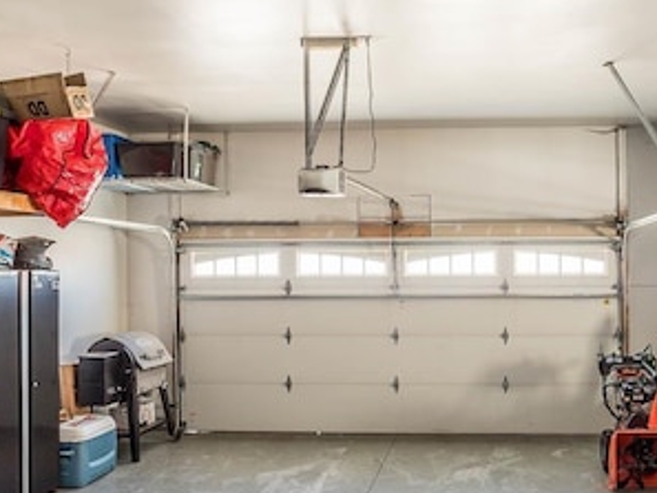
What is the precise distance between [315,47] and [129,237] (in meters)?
3.92

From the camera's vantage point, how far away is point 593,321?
5941 mm

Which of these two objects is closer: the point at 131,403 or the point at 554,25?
the point at 554,25

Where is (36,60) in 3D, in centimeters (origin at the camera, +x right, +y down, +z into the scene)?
(-188, -124, 484)

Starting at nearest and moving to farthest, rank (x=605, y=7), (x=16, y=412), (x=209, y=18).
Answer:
1. (x=605, y=7)
2. (x=209, y=18)
3. (x=16, y=412)

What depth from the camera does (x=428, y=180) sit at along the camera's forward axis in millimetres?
6457

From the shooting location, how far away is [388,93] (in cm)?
528

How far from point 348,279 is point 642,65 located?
361 centimetres

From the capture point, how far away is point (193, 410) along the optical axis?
23.0 feet

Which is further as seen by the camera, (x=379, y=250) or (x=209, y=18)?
(x=379, y=250)

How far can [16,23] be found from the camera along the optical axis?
4.13 meters

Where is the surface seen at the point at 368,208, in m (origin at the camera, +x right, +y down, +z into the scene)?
(0.46, -0.38, 6.63)

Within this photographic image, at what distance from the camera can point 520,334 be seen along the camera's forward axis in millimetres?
6138

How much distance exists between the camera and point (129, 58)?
15.4 feet

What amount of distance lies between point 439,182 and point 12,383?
395 cm

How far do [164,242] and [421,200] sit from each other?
9.12 feet

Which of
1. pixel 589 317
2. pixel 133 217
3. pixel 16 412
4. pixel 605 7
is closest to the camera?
pixel 605 7

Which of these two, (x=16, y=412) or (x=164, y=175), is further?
(x=164, y=175)

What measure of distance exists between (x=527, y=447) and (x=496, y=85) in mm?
3358

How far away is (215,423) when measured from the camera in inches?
274

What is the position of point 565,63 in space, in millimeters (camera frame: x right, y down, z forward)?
(1674, -1297, 4234)

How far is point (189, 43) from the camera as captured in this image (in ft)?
14.1

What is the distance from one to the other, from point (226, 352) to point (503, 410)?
2.97 meters
